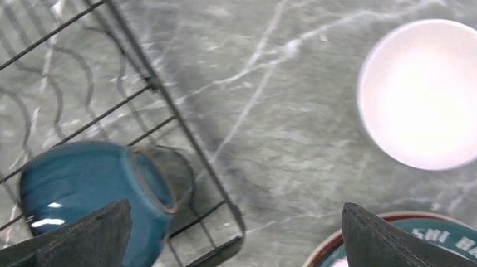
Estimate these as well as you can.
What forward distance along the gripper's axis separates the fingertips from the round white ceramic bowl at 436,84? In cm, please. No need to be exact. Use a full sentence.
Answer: Along where the gripper points, the separation between its tips and the round white ceramic bowl at 436,84 is 16 centimeters.
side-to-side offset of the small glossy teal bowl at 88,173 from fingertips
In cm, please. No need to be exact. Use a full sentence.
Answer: In the left-right direction, the small glossy teal bowl at 88,173 is displaced from the claw by 10 centimeters left.
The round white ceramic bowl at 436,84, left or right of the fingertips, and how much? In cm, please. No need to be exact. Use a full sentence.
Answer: The lateral offset of the round white ceramic bowl at 436,84 from the gripper fingertips is 16 centimeters right.
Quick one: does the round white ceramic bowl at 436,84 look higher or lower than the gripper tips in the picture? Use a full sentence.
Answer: In the picture, the round white ceramic bowl at 436,84 appears higher than the gripper tips.
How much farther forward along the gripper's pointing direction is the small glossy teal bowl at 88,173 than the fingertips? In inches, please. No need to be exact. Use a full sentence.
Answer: The approach-axis offset between the TCP and the small glossy teal bowl at 88,173 is 3 inches.
